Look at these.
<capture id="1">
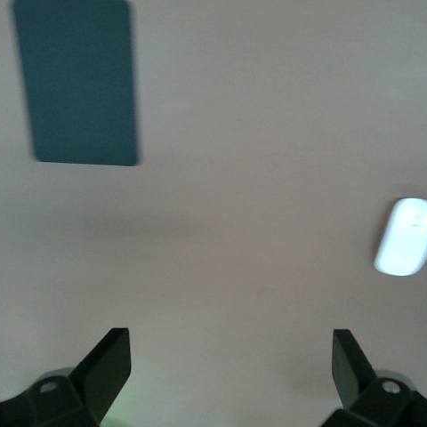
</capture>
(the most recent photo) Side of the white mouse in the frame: right.
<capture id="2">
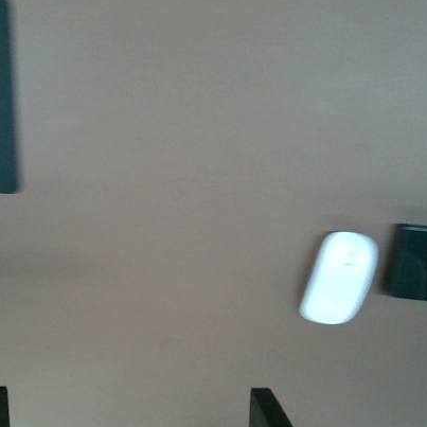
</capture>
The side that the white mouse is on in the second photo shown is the right.
